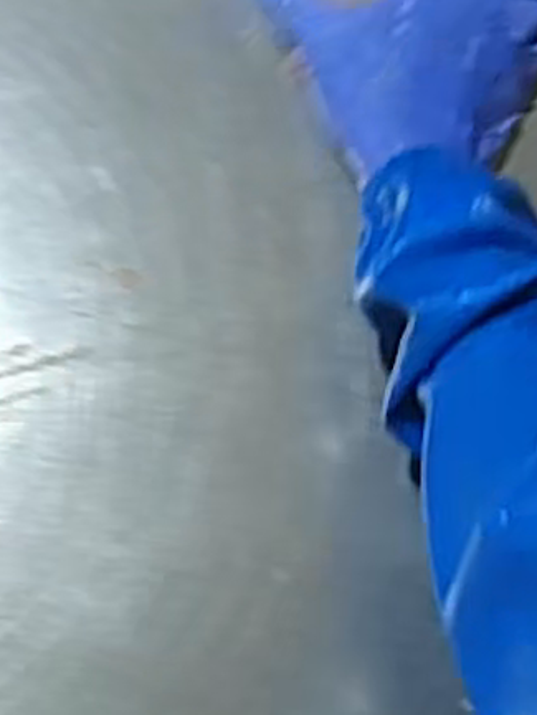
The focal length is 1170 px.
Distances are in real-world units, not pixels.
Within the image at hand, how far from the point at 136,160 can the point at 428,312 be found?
0.186 m

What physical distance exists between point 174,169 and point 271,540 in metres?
0.180

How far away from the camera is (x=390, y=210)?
47.6cm

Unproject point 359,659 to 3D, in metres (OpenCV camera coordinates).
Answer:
(0.040, 0.134, 0.514)

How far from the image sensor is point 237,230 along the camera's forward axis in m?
0.551

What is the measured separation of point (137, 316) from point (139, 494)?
0.084 metres

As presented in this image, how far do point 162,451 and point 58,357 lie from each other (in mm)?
64

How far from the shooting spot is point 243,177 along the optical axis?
1.826 ft

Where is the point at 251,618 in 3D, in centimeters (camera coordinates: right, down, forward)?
(-0.7, 11.5, 50.8)

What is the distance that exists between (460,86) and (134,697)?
0.301m

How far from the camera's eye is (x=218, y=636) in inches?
19.88

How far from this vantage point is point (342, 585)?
517 millimetres

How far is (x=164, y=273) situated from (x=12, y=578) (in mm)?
155

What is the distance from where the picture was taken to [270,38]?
1.860ft

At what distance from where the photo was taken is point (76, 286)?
1.765ft

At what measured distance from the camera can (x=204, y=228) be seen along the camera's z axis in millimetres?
550

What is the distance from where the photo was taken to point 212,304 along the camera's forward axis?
1.765ft

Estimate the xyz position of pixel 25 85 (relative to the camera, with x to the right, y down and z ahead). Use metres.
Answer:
(-0.115, -0.128, 0.560)
